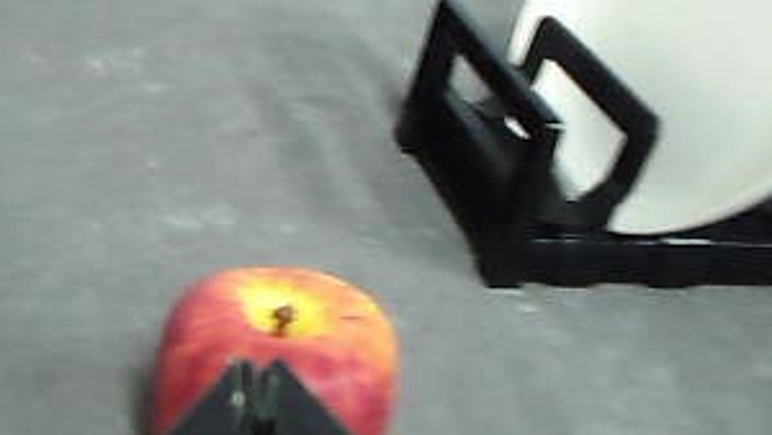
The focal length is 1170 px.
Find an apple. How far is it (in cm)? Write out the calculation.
Pixel: (279, 341)
Edges: (156, 357), (400, 359)
Size in pixels = sqrt((400 - 156)^2 + (359 - 357)^2) = 244 px
Physical size: about 7.1 cm
Distance from the camera = focal length * physical size / size in pixels = 1170 * 7.1 / 244 = 34.0 cm
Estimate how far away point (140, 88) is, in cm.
57.4
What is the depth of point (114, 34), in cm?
61.8
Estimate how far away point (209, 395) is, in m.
0.120
